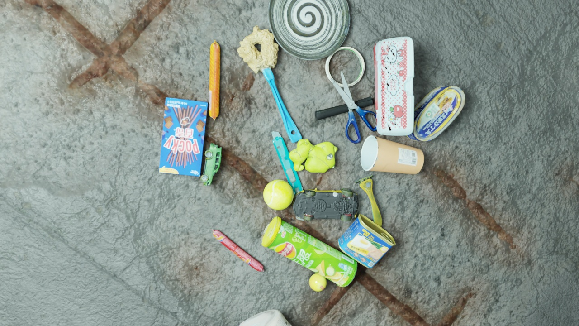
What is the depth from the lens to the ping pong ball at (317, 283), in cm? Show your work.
Edges: (317, 273), (317, 291)
True span across the line of sight ≈ 4.2 cm
Span in pixels = 291 − 273 = 18 px
Focal length ≈ 420 px
Depth = focal length × true span ÷ span in pixels = 420 × 4.2 ÷ 18 = 98.0 cm
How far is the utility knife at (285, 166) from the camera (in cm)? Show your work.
Edges: (273, 131), (298, 192)
True span across the line of sight ≈ 14.5 cm
Span in pixels = √((298 − 273)² + (192 − 131)²) = 66 px
Depth = focal length × true span ÷ span in pixels = 420 × 14.5 ÷ 66 = 92.3 cm
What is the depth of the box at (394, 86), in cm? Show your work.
Edges: (394, 37), (394, 135)
True span across the line of sight ≈ 20.8 cm
Span in pixels = 135 − 37 = 98 px
Depth = focal length × true span ÷ span in pixels = 420 × 20.8 ÷ 98 = 89.1 cm
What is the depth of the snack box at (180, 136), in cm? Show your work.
Edges: (187, 99), (179, 174)
True span across the line of sight ≈ 15.7 cm
Span in pixels = √((187 − 179)² + (174 − 99)²) = 75 px
Depth = focal length × true span ÷ span in pixels = 420 × 15.7 ÷ 75 = 87.9 cm
